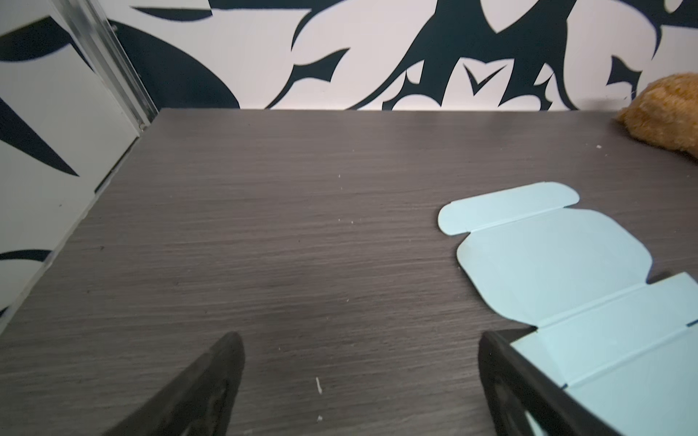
(1) Could you work out the distance between the spot at column 350, row 396 and the spot at column 460, row 238?
[a] 0.181 meters [b] 0.306 meters
Solution: a
(2) What distance is the spot at column 129, row 409 from the camera at?
[a] 0.118 meters [b] 0.084 meters [c] 0.236 meters [d] 0.167 meters
Solution: d
(3) I'm wondering how far the spot at column 129, row 409 is from the spot at column 360, row 31.
[a] 0.336 meters [b] 0.239 meters [c] 0.474 meters
Solution: c
(4) If you measured from the camera, would the spot at column 257, row 131 or the spot at column 509, row 121 be closer?
[a] the spot at column 509, row 121 [b] the spot at column 257, row 131
Solution: b
(5) Given 0.11 meters, is the spot at column 460, row 238 nearer the camera than that?
[a] No [b] Yes
Solution: a
(6) distance camera the spot at column 360, row 31
[a] 0.384 meters [b] 0.765 meters [c] 0.097 meters [d] 0.193 meters
Solution: a
(7) How much distance separates the camera from the spot at column 489, row 223?
[a] 0.287 meters [b] 0.140 meters
Solution: a
(8) how far is the spot at column 257, row 131 from the spot at column 489, row 223 in real life
[a] 0.344 meters [b] 0.531 meters [c] 0.223 meters [d] 0.144 meters
Solution: a
